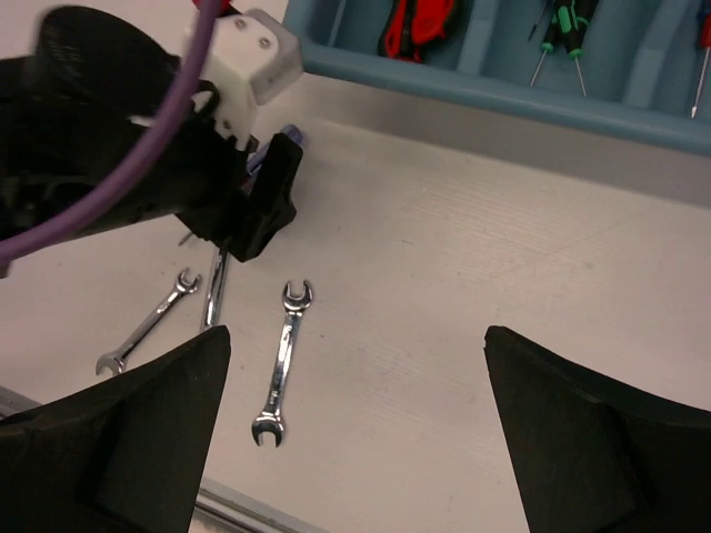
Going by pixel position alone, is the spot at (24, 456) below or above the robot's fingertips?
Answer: below
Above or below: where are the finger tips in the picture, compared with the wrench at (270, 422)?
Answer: above
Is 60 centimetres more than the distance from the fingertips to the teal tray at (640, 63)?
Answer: yes
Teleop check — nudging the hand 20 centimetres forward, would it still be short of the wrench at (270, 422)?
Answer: no
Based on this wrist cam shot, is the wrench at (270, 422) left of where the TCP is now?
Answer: yes
